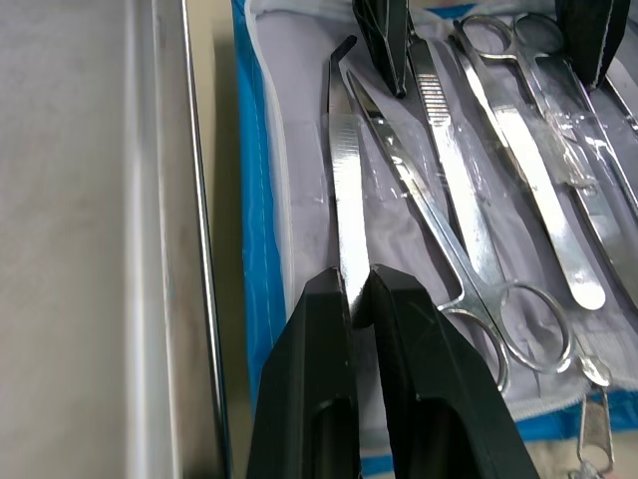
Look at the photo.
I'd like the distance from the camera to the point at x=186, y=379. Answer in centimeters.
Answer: 9 cm.
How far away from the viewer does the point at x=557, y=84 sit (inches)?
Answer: 6 in.
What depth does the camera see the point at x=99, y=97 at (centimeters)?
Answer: 15 cm.
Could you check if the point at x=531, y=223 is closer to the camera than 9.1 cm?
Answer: No.
